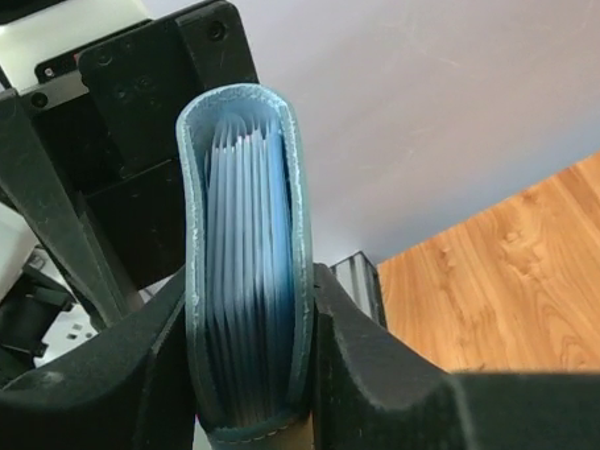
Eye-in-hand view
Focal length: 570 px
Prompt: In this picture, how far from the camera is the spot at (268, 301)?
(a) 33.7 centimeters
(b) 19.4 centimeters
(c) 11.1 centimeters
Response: (c)

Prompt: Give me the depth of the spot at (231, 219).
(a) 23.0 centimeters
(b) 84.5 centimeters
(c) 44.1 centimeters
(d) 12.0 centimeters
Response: (d)

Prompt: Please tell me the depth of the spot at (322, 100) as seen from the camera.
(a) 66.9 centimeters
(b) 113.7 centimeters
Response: (a)

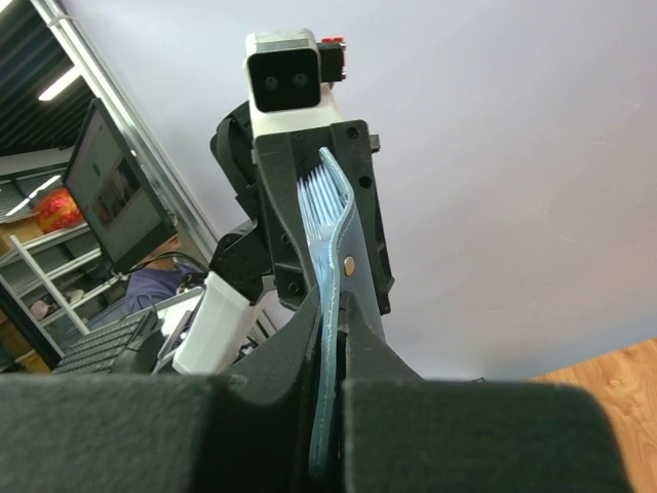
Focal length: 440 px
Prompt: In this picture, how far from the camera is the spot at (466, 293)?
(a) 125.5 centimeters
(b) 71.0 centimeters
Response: (b)

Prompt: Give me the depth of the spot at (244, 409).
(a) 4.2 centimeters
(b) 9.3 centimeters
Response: (a)

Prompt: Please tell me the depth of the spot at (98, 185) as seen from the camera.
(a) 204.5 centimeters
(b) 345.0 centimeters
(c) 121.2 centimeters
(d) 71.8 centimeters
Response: (d)

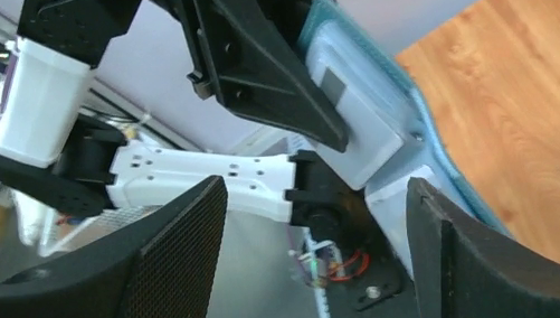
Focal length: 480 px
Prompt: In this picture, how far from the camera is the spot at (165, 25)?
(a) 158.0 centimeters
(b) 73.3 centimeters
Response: (b)

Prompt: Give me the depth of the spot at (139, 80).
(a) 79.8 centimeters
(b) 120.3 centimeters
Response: (a)

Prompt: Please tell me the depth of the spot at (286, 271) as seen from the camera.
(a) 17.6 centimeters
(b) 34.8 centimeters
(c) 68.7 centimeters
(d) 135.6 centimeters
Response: (c)

